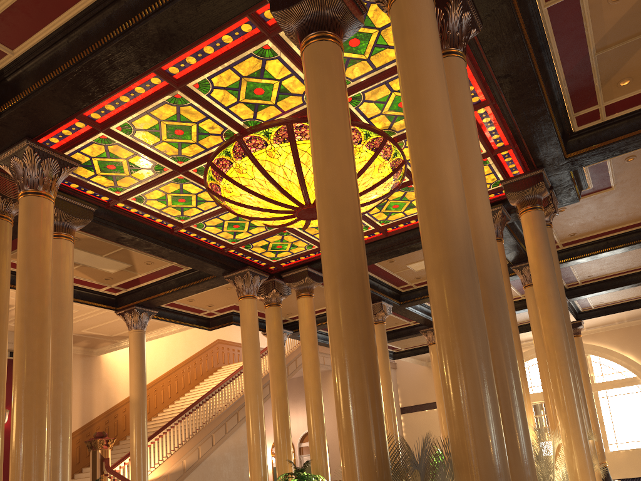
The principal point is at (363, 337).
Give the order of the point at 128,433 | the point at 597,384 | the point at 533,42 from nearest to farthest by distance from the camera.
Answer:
1. the point at 533,42
2. the point at 128,433
3. the point at 597,384

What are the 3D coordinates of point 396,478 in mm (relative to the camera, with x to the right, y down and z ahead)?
(274, 1099, 4234)

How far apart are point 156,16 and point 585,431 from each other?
23.1 ft

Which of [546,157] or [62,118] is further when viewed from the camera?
[546,157]

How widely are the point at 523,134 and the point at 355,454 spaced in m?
5.38

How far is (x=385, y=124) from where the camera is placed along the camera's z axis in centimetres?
713

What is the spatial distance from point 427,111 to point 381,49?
244 centimetres

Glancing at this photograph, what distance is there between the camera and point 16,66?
5.41 meters

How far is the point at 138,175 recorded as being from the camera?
760cm

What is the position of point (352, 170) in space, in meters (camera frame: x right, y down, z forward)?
(-0.11, -1.31, 4.28)

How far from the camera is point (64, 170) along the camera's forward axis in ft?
21.3

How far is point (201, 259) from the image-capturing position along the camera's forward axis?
33.0 feet

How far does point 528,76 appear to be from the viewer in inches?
240

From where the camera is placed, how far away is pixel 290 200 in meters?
7.68

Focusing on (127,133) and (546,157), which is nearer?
(127,133)

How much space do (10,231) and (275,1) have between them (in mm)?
4464

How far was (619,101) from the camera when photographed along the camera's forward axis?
287 inches

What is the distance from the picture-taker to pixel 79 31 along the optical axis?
507 cm

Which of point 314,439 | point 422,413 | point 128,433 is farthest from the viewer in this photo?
point 422,413

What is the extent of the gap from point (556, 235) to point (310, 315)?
5.58 meters

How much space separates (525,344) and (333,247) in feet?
73.1

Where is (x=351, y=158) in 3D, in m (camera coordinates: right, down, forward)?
(-0.11, -1.42, 4.31)
